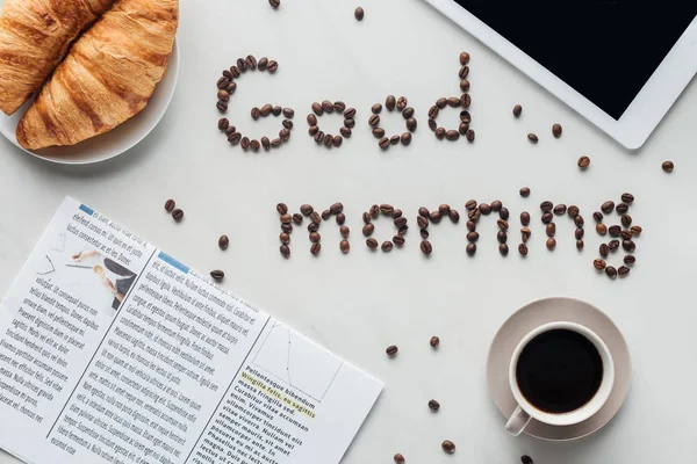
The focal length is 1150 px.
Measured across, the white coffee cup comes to 9.1 cm.
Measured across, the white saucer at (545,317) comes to 13.1 cm.
